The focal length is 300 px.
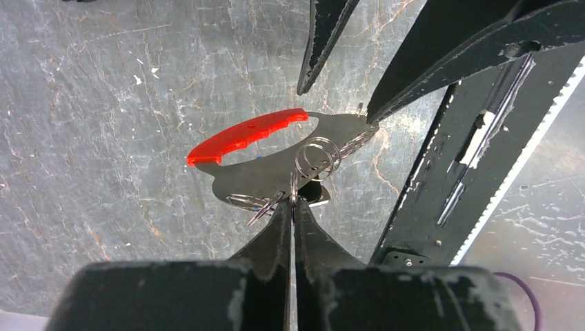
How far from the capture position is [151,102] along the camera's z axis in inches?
14.02

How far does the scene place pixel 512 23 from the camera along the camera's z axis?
83mm

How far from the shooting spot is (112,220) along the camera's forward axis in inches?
17.54

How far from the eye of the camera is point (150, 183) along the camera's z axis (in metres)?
0.411

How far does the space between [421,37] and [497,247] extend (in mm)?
437

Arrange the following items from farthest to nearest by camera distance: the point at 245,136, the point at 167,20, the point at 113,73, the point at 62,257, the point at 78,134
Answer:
the point at 62,257 > the point at 78,134 > the point at 113,73 > the point at 167,20 > the point at 245,136

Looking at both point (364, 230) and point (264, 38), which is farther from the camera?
point (364, 230)

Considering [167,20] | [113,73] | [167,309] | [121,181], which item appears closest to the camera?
[167,309]

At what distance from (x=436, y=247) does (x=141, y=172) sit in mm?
436

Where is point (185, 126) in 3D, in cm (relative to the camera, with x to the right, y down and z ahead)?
(-13.8, -5.0, 37.0)

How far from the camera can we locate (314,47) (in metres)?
0.118

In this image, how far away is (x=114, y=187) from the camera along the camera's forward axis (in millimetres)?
417

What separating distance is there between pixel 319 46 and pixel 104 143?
37.2 cm

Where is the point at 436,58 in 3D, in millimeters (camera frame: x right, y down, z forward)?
(51, -40, 109)

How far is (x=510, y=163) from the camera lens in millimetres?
374

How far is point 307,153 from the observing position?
170mm

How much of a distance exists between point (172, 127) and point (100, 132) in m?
0.096

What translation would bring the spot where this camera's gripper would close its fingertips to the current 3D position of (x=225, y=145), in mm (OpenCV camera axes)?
(-42, -32, 35)

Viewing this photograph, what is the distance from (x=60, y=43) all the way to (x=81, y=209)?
0.236 metres

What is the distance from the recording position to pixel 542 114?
34.4 centimetres

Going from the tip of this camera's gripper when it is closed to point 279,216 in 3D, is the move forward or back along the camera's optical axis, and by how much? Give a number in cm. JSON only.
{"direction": "back", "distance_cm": 3.4}

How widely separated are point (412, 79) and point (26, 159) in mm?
500

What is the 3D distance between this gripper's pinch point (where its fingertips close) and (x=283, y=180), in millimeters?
13

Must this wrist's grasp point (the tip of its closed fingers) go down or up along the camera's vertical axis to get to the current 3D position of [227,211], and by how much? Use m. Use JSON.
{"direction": "down", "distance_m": 0.046}

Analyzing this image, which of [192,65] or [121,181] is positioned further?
[121,181]

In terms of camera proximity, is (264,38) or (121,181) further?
(121,181)

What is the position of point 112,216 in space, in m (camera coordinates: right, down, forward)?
(-0.276, 0.074, 0.442)
